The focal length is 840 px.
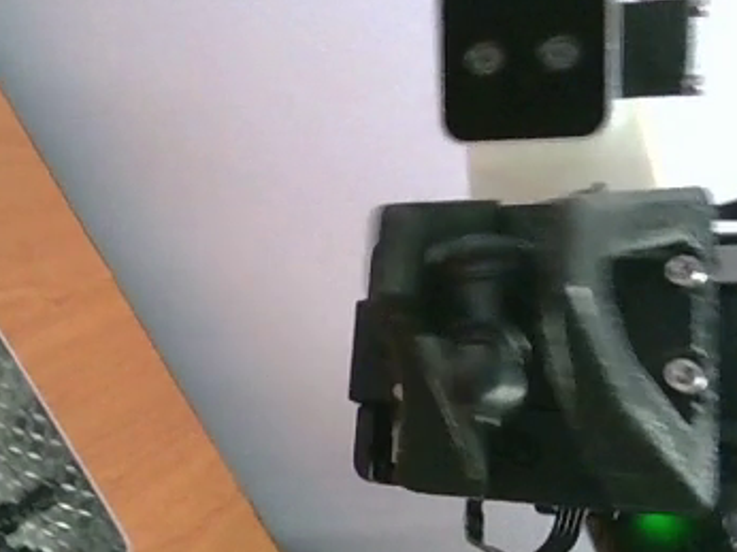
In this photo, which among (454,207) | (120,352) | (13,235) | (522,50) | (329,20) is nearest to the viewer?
(454,207)

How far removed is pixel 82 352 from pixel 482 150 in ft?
1.551

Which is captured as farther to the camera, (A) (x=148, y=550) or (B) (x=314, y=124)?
(B) (x=314, y=124)

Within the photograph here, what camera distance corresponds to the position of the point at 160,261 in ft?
2.550

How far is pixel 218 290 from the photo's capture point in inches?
30.34

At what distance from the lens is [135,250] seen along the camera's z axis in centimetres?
78.1

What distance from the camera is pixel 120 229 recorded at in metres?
0.781

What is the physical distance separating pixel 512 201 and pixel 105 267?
555 millimetres

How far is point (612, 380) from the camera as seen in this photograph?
0.130m

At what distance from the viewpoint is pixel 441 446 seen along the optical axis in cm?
16.3

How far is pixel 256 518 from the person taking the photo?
0.702 m

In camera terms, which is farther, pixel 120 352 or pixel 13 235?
pixel 120 352

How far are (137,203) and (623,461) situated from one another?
0.687 meters

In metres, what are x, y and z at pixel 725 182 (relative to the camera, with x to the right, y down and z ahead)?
(0.281, -0.073, 0.679)

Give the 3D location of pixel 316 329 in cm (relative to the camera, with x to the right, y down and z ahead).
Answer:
(-4.8, 4.9, 75.9)

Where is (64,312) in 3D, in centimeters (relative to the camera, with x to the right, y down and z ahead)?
(-23.1, 2.8, 62.0)

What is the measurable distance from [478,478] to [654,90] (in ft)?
0.337

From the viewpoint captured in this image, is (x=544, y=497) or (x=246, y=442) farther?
(x=246, y=442)

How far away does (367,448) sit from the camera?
0.675 ft

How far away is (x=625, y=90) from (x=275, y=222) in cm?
56.9

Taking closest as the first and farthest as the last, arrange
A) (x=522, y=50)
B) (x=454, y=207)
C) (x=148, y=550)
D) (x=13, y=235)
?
(x=454, y=207) < (x=522, y=50) < (x=148, y=550) < (x=13, y=235)

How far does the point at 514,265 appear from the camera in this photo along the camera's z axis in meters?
0.126

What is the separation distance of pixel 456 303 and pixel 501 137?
98mm
